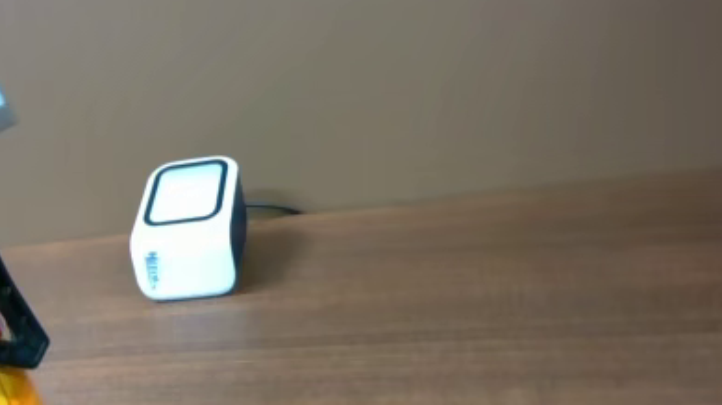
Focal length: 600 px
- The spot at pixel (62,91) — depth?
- roughly 58.7 centimeters
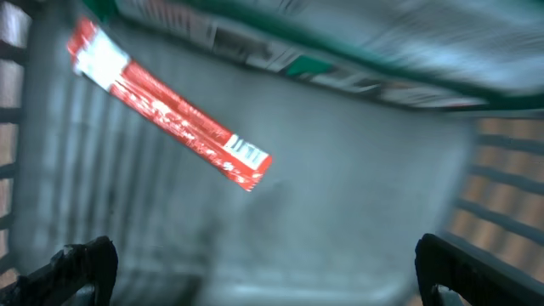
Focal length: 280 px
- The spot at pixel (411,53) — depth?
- roughly 12.7 centimeters
